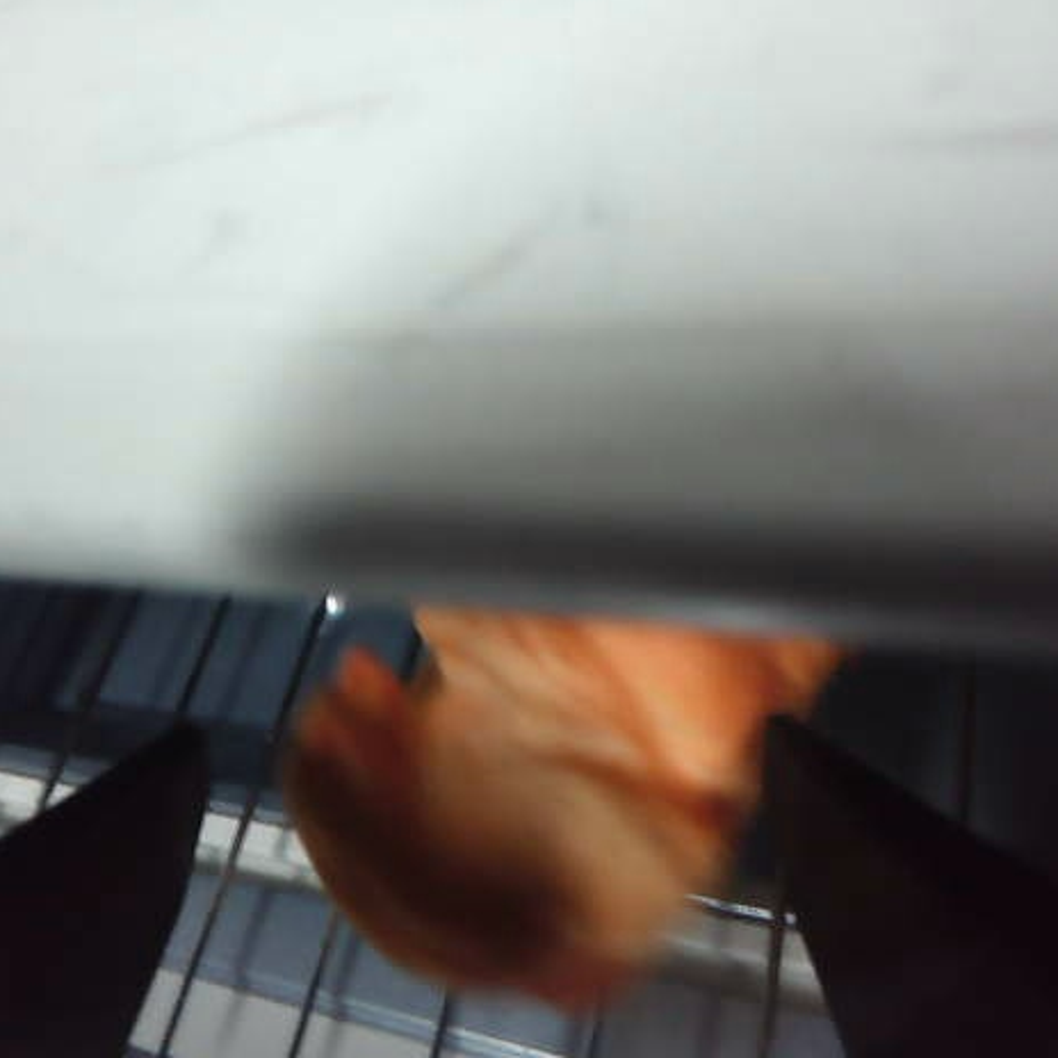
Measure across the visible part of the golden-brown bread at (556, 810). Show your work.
Physical size ≈ 6.2 cm
Opposite edges: (284, 783), (738, 828)
Size in the image = √((738 − 284)² + (828 − 783)²) = 456 px
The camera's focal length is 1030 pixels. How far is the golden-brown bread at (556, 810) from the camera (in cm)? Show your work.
Depth = focal length × physical size ÷ size in the image = 1030 × 6.2 ÷ 456 = 14.0 cm
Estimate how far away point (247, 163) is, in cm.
6.2
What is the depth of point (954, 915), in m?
0.081
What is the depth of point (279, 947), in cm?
22.2
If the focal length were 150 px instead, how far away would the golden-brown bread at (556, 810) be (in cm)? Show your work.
Depth = focal length × physical size ÷ size in the image = 150 × 6.2 ÷ 456 = 2.0 cm
